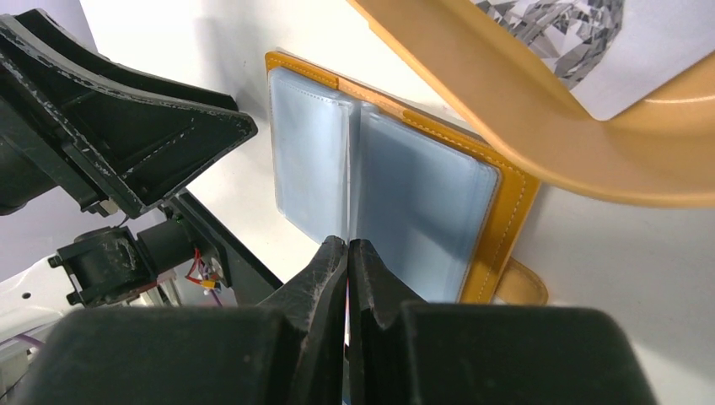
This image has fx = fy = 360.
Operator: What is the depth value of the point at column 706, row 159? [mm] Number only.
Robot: 67
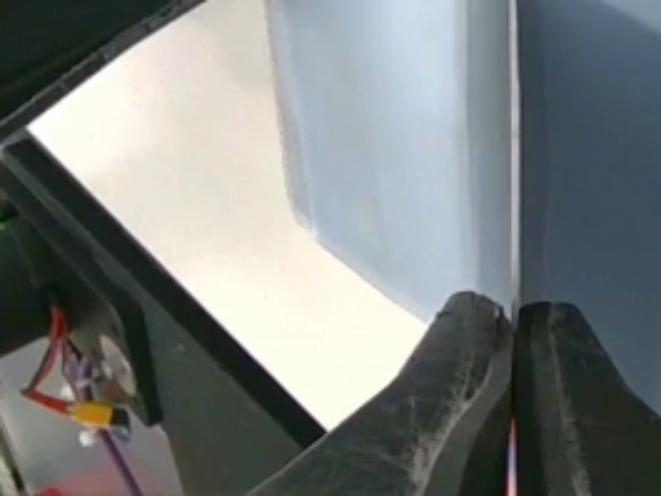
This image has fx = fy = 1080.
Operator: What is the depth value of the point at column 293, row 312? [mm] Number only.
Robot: 317
